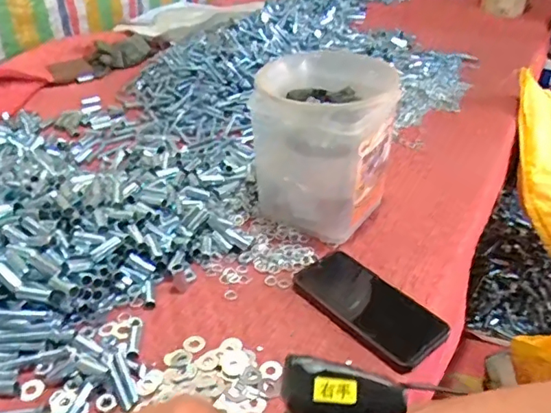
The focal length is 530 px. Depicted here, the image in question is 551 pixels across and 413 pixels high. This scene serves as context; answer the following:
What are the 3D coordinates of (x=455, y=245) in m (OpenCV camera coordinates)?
(0.226, 0.049, 0.651)

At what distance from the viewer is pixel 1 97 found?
39.08 inches

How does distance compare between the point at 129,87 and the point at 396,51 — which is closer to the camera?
the point at 129,87

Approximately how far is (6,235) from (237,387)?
0.30 m

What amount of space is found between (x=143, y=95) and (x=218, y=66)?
15.5 cm

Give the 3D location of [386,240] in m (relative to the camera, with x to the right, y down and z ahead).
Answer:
(0.140, 0.043, 0.654)

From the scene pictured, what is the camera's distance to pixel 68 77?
43.18 inches

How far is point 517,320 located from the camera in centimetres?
106.9

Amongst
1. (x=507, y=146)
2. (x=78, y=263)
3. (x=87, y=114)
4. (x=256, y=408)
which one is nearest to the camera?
(x=256, y=408)

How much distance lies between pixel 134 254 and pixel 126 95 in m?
0.52

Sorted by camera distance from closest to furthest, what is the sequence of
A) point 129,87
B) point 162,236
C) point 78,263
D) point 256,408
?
point 256,408, point 78,263, point 162,236, point 129,87

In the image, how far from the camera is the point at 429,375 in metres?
0.50

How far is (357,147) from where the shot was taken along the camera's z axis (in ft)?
1.96

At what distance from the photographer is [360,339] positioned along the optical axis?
0.53m

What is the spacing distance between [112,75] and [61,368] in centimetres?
76.1

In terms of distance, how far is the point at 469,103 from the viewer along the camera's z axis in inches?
38.72

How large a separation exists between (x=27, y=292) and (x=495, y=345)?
0.89m

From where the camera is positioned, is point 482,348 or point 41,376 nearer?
point 41,376

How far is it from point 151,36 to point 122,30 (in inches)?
2.48

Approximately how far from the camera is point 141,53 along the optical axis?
1201 millimetres

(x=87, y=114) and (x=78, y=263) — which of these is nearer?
(x=78, y=263)

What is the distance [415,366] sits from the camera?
50.2cm

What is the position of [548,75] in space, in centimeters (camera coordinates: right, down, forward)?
(74.4, -35.8, 139.7)
